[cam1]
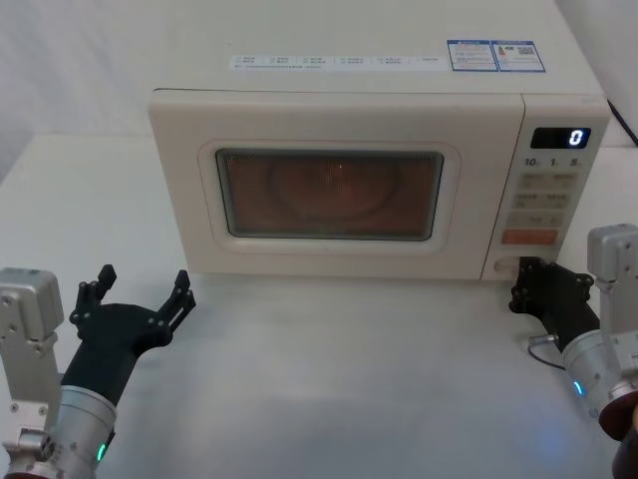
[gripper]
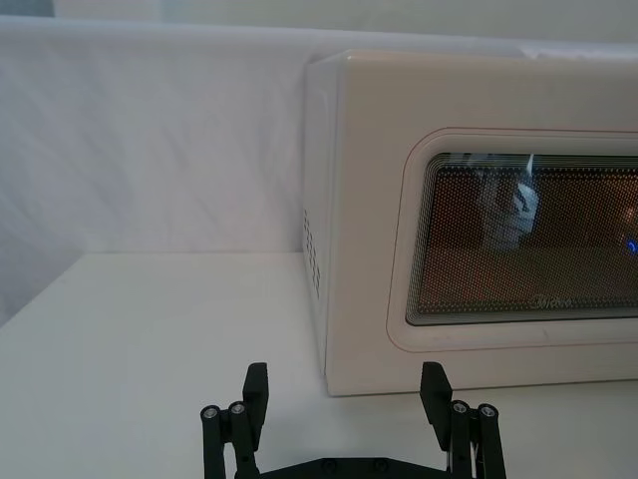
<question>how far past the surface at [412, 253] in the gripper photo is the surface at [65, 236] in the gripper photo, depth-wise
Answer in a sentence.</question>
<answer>The surface at [65, 236] in the gripper photo is 28.6 cm farther back.</answer>
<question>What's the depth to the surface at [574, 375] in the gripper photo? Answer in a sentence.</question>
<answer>It's 33.0 cm away.</answer>
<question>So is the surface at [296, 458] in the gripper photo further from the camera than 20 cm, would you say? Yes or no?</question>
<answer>Yes</answer>
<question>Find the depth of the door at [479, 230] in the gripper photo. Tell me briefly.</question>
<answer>Maybe 26.2 cm.</answer>
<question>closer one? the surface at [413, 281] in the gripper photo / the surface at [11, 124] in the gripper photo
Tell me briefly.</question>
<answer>Should be the surface at [413, 281] in the gripper photo.</answer>
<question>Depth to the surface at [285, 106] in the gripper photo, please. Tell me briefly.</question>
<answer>Maybe 50.1 cm.</answer>
